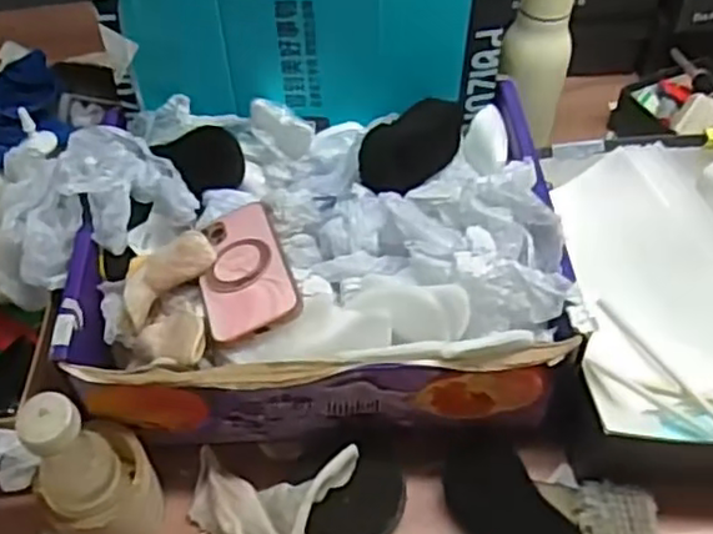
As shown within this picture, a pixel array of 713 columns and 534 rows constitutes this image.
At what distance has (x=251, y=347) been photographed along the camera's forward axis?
1.935ft

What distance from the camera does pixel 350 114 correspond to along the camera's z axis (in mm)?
759

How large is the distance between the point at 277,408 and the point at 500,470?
7.34 inches

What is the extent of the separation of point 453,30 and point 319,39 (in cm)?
12.0

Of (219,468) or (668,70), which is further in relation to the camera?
(668,70)

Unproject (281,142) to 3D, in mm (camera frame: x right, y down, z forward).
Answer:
(-72, -119, 738)

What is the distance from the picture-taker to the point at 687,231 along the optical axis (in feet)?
2.48

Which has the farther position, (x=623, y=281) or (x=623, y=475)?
(x=623, y=281)

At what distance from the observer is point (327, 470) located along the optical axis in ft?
2.00

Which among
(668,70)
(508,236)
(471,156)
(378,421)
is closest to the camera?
(508,236)

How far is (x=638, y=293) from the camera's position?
2.530 ft

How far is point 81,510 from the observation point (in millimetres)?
571

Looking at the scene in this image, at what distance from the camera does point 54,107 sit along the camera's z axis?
797 millimetres

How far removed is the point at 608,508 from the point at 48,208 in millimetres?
516

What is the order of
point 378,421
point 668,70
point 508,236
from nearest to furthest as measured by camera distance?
point 508,236 → point 378,421 → point 668,70

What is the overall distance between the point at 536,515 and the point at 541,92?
1.310 ft

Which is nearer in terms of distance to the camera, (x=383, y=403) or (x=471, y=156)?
(x=383, y=403)

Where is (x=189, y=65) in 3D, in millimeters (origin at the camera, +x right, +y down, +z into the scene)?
(-158, -191, 719)

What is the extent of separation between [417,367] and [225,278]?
170 millimetres

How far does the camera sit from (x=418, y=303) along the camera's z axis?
23.12 inches

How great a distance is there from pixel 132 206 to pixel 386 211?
23.1 cm

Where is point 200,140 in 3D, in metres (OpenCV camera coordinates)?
(-0.151, -0.123, 0.740)

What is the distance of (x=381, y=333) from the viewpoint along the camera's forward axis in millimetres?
599
